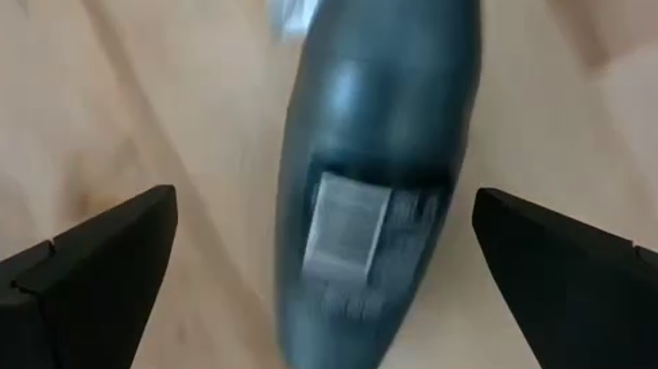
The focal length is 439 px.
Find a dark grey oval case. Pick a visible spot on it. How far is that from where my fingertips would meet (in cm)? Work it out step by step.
Where the fingertips would meet: pixel (329, 214), depth ≈ 11.0 cm
Dark grey oval case: pixel (374, 135), depth ≈ 9.7 cm
Ahead = object depth − fingertip depth = 9.7 − 11.0 = -1.3 cm
Right of the fingertips ≈ 0.9 cm
Down from the fingertips ≈ -2.0 cm
Total distance = √(ahead² + right² + down²) = √((-1.3)² + 0.9² + (-2.0)²) = 2.5 cm
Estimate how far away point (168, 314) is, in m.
0.130
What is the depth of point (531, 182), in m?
0.133
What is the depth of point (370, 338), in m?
0.110
